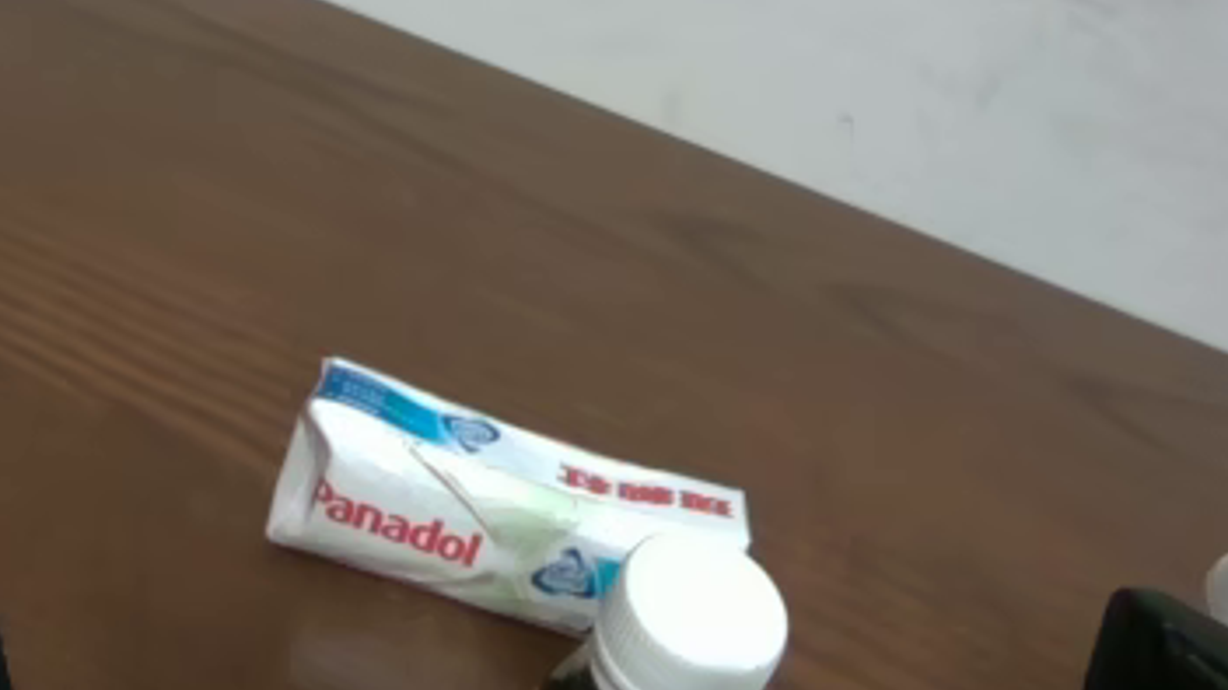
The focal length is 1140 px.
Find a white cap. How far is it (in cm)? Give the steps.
Pixel: (690, 635)
Opposite edges: (611, 600), (767, 678)
Apparent span = √((767 − 611)² + (678 − 600)²) = 174 px
Physical span ≈ 2.8 cm
Depth = focal length × physical span / apparent span = 1140 × 2.8 / 174 = 18.3 cm
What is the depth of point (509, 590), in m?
0.312
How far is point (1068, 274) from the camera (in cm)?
60.6
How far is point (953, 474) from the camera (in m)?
0.439
